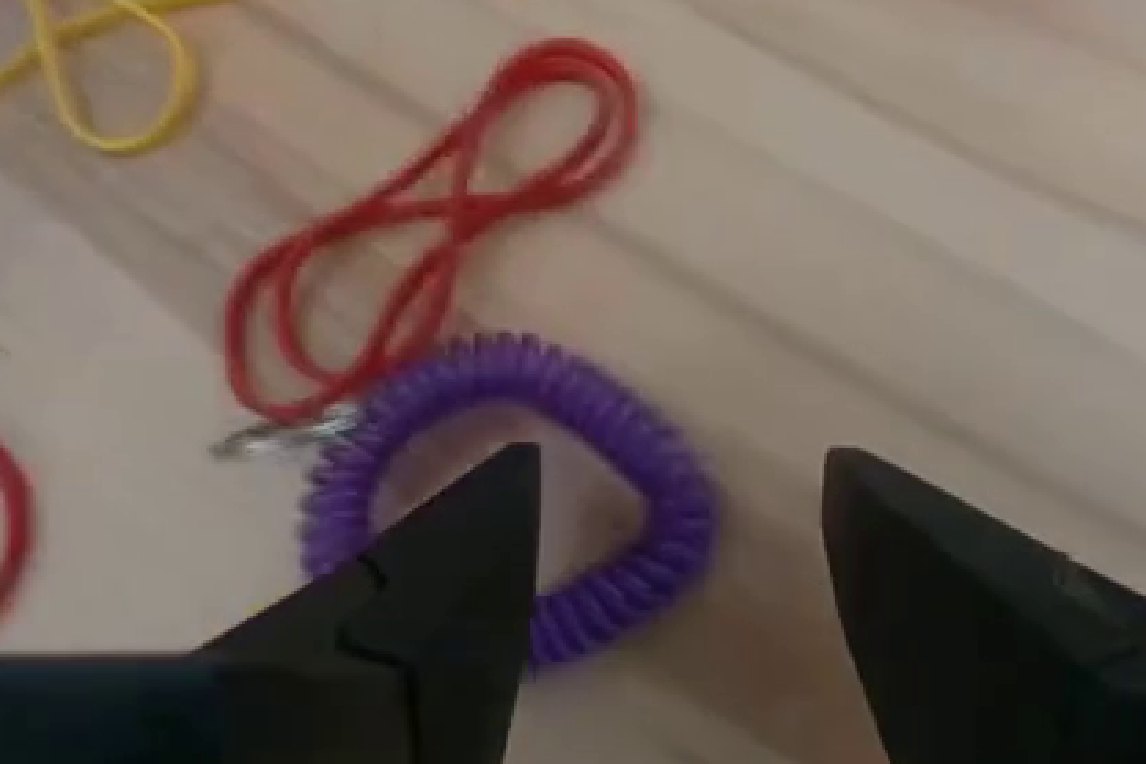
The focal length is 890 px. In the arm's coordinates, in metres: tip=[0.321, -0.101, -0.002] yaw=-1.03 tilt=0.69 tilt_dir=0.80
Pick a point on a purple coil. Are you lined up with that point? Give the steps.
Purple coil: pixel (680, 512)
Where the gripper would land if it went straight down: (711, 494)
Offset right in the picture: about -0.004 m
Offset up in the picture: about -0.002 m
Picture right, in the arm's axes = (cos(yaw), sin(yaw)) = (cos(-1.03), sin(-1.03)) = (0.515, -0.857)
Picture up, in the arm's axes = (-sin(yaw), cos(yaw)) = (0.857, 0.515)
Move = offset right * picture right + offset up * picture up = -0.004 * (0.515, -0.857) + (-0.002) * (0.857, 0.515) = (-0.004, 0.002) m
Target = tip + move = (0.321, -0.101) + (-0.004, 0.002) = (0.317, -0.099) m
Distance to move = sqrt((-0.004)^2 + 0.002^2) = 0.004 m
Lined up (within 0.02 m)? 0.004 < 0.02, so yes
